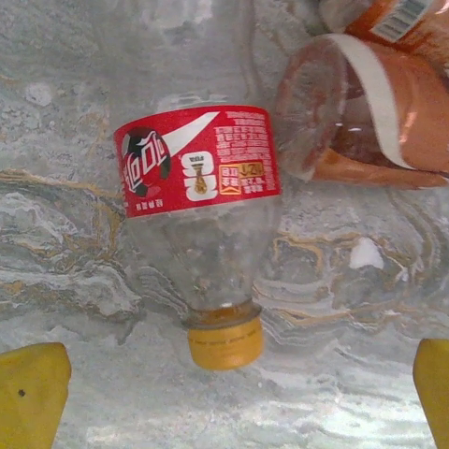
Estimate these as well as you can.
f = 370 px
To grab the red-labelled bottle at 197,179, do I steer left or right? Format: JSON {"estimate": "left"}
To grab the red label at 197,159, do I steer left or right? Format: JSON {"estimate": "left"}
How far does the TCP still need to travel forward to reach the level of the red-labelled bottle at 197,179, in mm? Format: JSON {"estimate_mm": 43}
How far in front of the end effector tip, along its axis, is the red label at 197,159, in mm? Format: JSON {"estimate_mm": 45}
